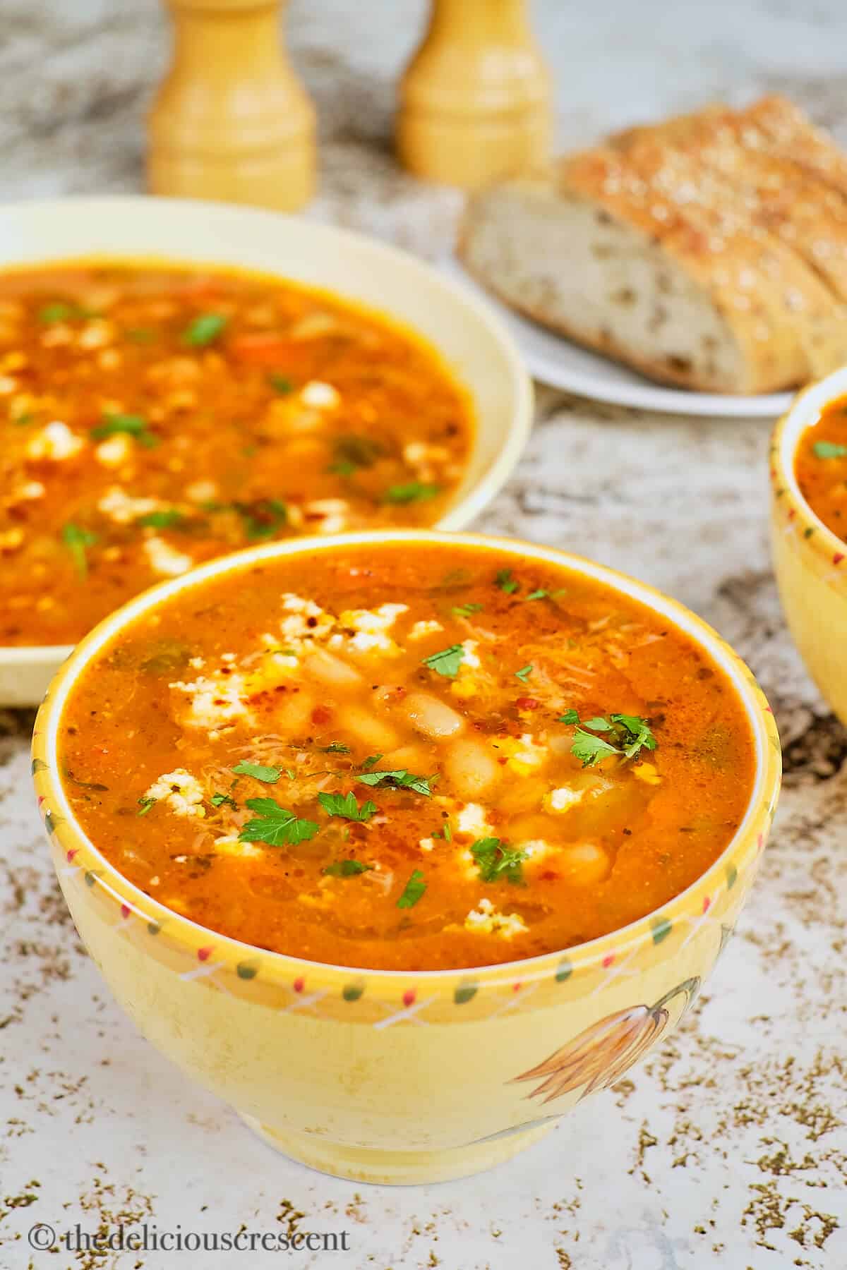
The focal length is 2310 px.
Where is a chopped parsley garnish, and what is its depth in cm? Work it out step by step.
Pixel: (615, 725)
Edges: (559, 722), (654, 736)
Size in pixels = √((654 − 559)² + (736 − 722)²) = 96 px
Real size ≈ 1.9 cm
Distance from the camera = focal length × real size / size in pixels = 2310 × 1.9 / 96 = 45.7 cm
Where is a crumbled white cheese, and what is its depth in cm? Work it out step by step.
Pixel: (212, 700)
Edges: (181, 712), (243, 696)
Size in pixels = √((243 − 181)² + (712 − 696)²) = 64 px
Real size ≈ 1.3 cm
Distance from the camera = focal length × real size / size in pixels = 2310 × 1.3 / 64 = 46.9 cm
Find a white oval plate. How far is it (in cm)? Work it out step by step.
Pixel: (606, 371)
Edges: (443, 269), (773, 417)
Size in pixels = √((773 − 443)² + (417 − 269)²) = 362 px
Real size ≈ 11.4 cm
Distance from the camera = focal length × real size / size in pixels = 2310 × 11.4 / 362 = 72.7 cm
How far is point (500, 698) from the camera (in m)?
0.469
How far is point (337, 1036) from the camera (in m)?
0.408
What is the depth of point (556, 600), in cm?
49.5
